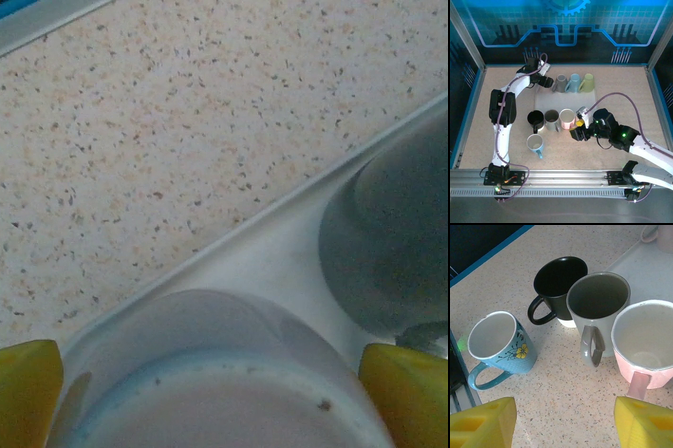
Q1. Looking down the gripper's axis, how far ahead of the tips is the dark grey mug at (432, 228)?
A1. Approx. 1.5 centimetres.

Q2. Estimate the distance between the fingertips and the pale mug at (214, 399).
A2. Approx. 3.0 centimetres.

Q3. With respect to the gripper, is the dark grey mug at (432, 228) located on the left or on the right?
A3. Right.

